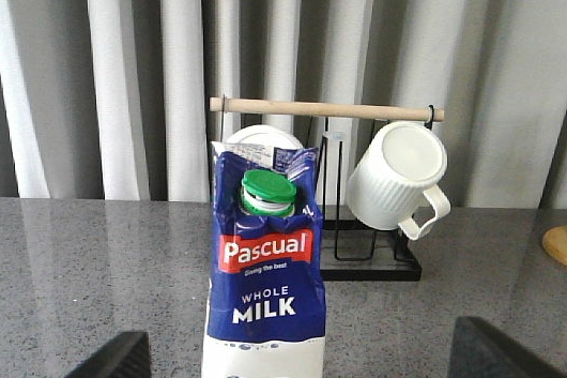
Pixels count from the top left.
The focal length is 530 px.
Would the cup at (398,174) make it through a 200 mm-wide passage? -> yes
